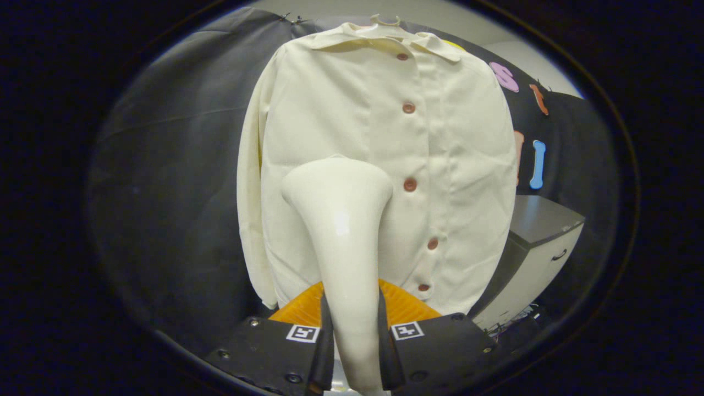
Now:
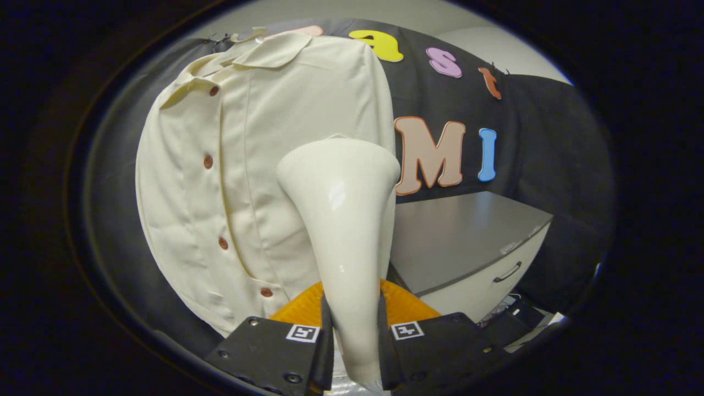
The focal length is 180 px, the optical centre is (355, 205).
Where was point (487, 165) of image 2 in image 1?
[537, 174]
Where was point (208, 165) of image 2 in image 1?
[415, 110]
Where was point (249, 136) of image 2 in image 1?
[453, 103]
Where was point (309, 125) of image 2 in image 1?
[488, 112]
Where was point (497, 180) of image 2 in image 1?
[543, 189]
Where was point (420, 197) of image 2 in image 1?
hidden
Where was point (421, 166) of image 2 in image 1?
hidden
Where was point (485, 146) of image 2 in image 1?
[537, 157]
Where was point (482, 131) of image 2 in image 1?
[535, 142]
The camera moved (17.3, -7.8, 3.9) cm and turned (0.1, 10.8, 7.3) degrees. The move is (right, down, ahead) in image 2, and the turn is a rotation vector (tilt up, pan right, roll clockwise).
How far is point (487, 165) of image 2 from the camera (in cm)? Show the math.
Match in image 1: (537, 174)
Lens distortion: too large to triangulate
Depth by eye ≈ 68.3 cm
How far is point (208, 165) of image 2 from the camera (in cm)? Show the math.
Match in image 1: (415, 110)
Lens distortion: too large to triangulate
Depth by eye ≈ 13.7 cm
